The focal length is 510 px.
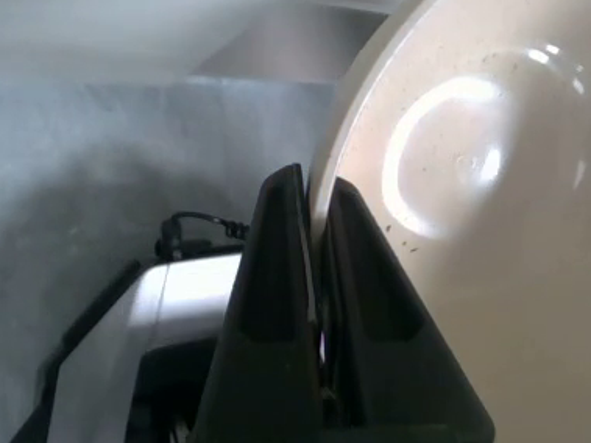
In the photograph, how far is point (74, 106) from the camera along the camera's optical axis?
0.695 meters

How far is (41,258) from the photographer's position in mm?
698

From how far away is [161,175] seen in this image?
2.553 feet

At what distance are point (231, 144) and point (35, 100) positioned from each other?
0.984ft

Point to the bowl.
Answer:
[555, 191]

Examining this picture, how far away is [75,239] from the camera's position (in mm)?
719

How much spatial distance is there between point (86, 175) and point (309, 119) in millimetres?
393

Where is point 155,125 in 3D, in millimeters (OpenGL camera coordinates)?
(-214, 147, -759)

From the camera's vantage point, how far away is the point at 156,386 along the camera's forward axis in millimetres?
586

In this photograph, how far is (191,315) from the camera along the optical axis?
58.5 centimetres

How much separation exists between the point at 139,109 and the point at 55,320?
334mm

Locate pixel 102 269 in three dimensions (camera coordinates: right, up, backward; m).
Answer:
(-0.290, -0.071, -0.748)

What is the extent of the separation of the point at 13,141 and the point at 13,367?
0.318 meters

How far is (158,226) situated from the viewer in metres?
0.786

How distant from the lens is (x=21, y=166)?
0.672 m
